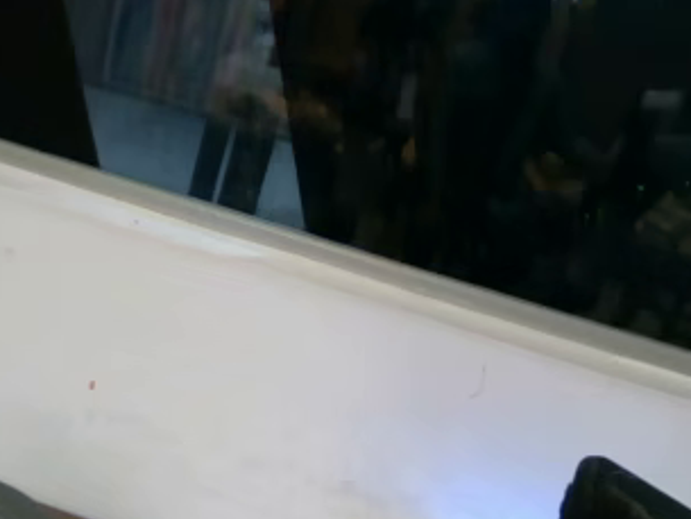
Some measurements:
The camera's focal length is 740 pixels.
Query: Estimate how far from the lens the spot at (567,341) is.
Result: around 68.7 cm
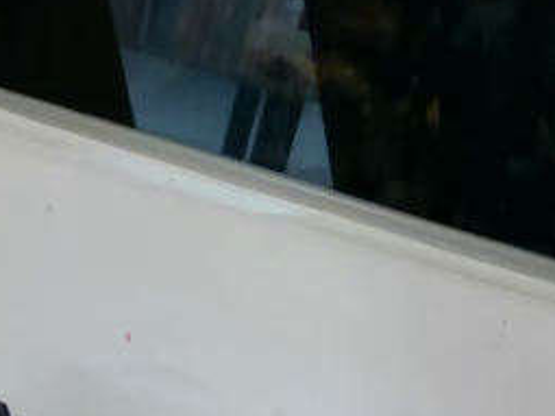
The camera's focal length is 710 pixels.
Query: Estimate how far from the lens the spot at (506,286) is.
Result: around 65.8 cm
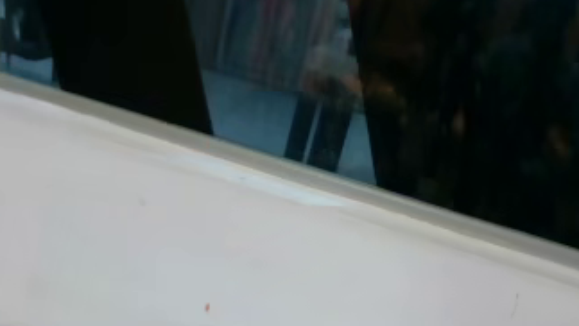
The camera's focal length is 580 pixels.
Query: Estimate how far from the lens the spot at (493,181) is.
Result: around 65.9 cm
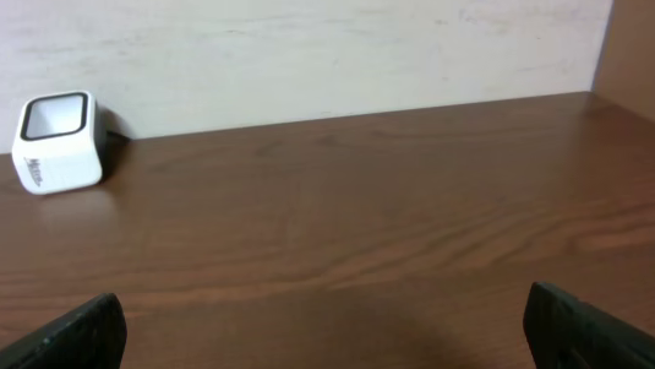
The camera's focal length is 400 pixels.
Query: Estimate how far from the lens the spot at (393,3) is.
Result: around 53.0 cm
